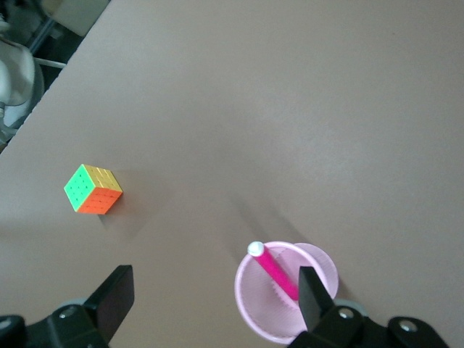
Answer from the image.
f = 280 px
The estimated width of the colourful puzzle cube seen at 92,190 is 8 cm.
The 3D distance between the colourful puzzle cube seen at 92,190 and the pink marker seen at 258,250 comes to 32 cm.
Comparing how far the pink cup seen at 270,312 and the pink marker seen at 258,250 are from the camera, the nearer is the pink marker.
